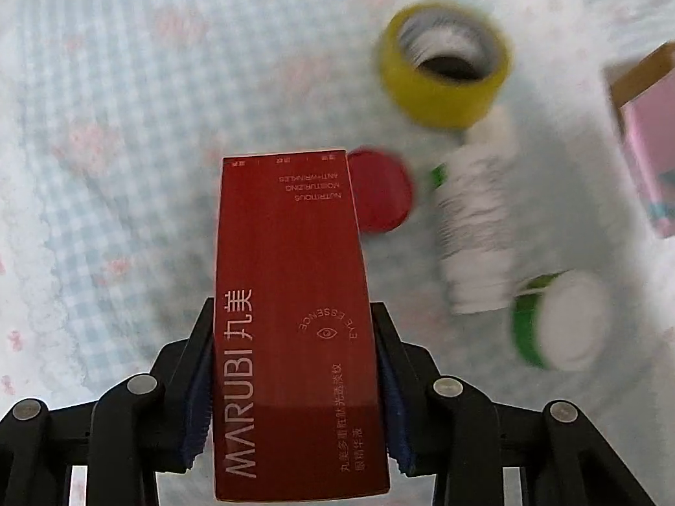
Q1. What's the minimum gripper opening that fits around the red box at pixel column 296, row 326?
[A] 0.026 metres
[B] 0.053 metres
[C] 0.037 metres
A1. [C] 0.037 metres

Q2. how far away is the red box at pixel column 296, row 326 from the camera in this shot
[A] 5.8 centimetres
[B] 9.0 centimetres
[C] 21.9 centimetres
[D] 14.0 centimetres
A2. [B] 9.0 centimetres

